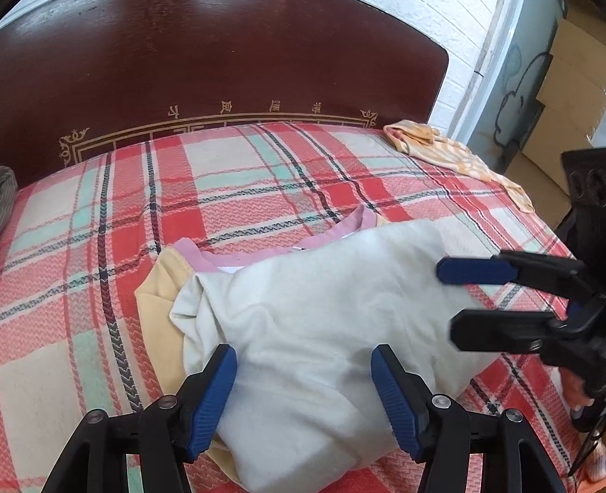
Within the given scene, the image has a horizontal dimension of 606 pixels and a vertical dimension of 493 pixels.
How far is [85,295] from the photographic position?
0.131 meters

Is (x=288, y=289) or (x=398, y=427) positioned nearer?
(x=398, y=427)

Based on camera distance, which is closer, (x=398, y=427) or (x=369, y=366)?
(x=398, y=427)

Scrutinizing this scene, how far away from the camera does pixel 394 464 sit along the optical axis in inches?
3.93

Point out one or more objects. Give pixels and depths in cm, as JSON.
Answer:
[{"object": "cream shirt", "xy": [303, 323], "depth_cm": 12.5}]

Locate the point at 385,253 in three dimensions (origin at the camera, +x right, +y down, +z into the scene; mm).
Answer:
(52, 4, 164)

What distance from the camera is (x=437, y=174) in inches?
14.85

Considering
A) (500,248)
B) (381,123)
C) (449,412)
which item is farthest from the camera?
(381,123)

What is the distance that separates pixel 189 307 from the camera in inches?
4.83

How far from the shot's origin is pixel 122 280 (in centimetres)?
14.6

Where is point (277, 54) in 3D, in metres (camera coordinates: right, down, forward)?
(-0.036, -0.276, 0.309)

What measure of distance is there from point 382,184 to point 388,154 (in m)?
0.098

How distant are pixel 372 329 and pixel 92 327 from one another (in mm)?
163

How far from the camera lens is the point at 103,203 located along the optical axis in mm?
191

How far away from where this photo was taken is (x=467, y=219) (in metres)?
0.307

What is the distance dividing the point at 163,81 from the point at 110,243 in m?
0.232

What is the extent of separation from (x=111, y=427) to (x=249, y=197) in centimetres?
20.6

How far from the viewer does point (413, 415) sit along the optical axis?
0.204 feet
